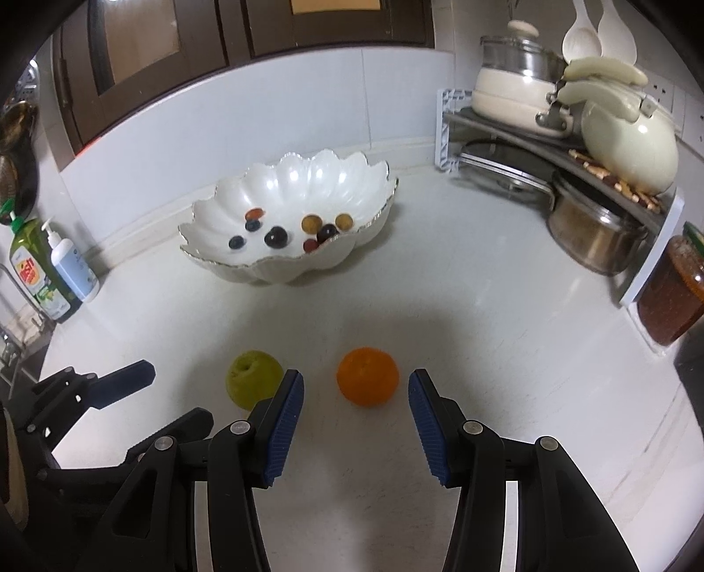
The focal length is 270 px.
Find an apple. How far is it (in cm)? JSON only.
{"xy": [255, 376], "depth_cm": 17.9}
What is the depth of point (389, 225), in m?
0.354
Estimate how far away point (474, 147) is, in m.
0.428
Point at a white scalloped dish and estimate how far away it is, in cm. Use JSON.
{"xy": [326, 185], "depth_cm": 39.7}
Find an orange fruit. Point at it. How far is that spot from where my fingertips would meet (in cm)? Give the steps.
Where the fingertips would meet: pixel (358, 377), depth ≈ 12.9 cm
Orange fruit: pixel (368, 374), depth ≈ 18.2 cm
Ahead = object depth - fingertip depth = 18.2 - 12.9 = 5.3 cm
Right of the fingertips ≈ 0.7 cm
Down from the fingertips ≈ 1.3 cm
Total distance = sqrt(ahead^2 + right^2 + down^2) = sqrt(5.3^2 + 0.7^2 + 1.3^2) = 5.5 cm
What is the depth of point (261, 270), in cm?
23.0
